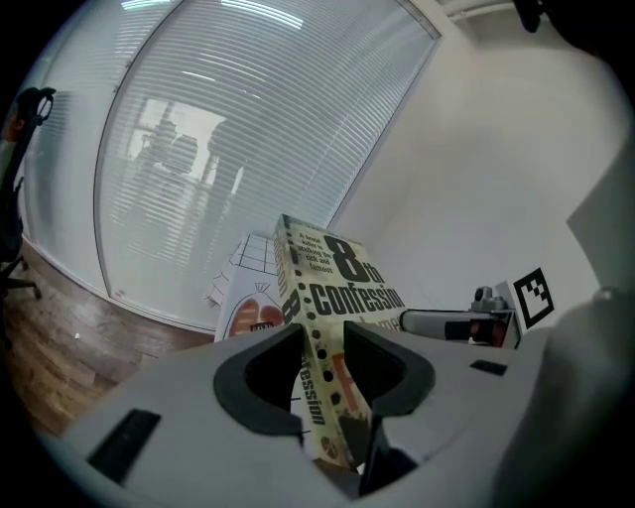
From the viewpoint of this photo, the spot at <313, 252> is 149mm away.
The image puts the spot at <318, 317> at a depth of 115mm.
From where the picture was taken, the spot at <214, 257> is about 546mm away.
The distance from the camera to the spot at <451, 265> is 440mm.
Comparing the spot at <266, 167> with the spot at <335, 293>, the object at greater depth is the spot at <266, 167>.
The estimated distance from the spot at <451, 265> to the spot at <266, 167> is 748mm.
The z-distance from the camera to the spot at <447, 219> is 490mm.
